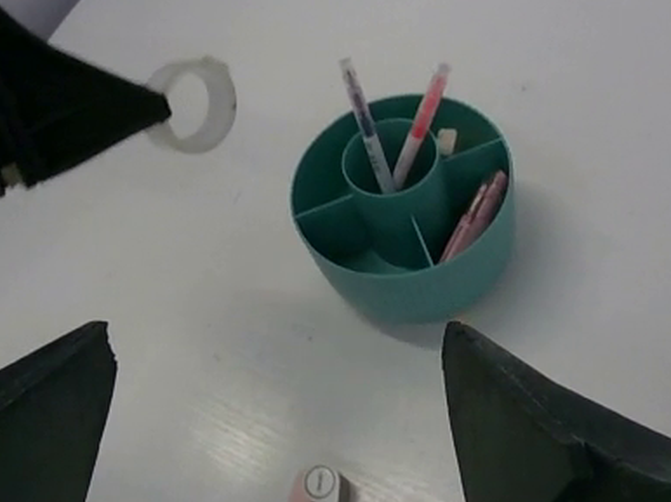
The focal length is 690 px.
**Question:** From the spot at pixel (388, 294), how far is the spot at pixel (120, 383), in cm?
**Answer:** 24.5

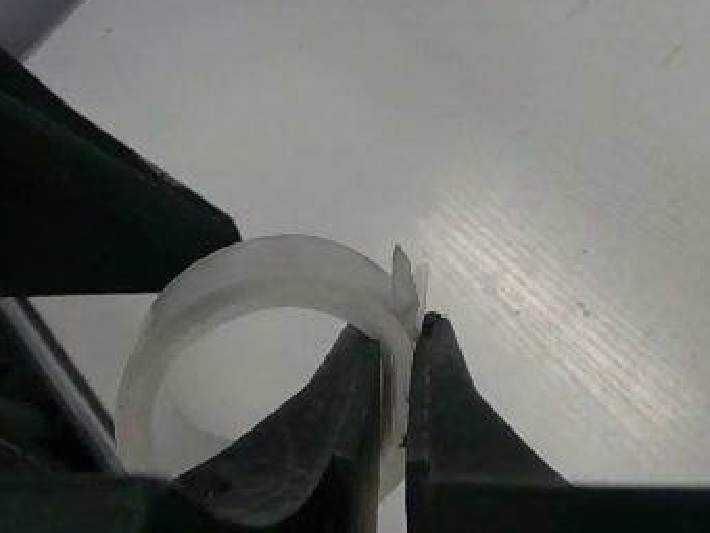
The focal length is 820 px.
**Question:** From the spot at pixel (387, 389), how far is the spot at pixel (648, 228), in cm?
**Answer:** 35.0

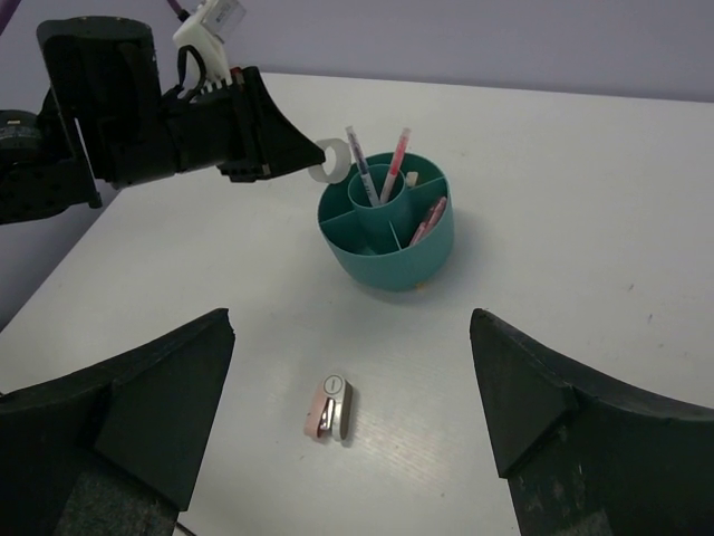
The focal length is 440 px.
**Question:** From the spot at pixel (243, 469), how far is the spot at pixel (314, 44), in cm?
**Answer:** 68.1

